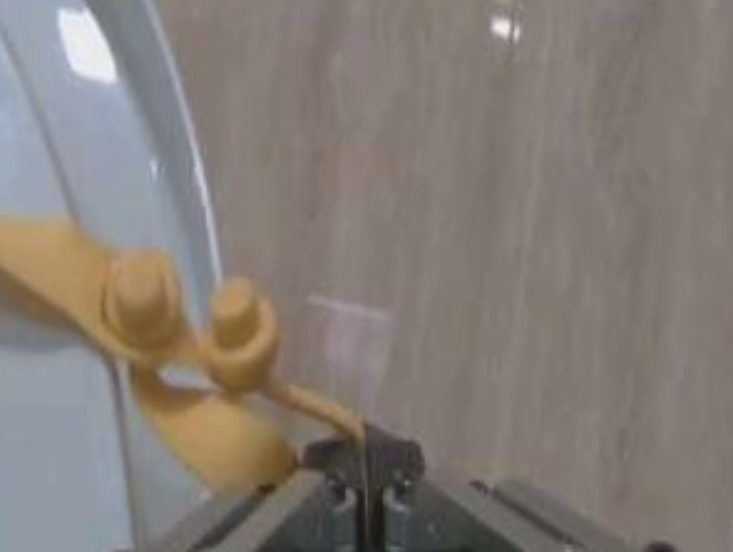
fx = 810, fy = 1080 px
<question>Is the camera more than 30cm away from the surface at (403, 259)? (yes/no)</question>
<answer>Yes</answer>
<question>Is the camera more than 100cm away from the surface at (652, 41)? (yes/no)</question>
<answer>No</answer>
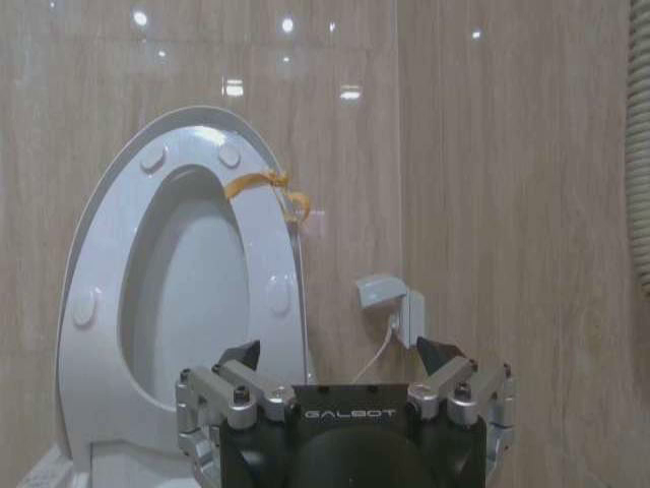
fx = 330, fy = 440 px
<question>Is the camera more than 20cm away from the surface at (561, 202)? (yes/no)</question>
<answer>Yes</answer>
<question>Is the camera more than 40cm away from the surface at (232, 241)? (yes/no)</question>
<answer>Yes</answer>
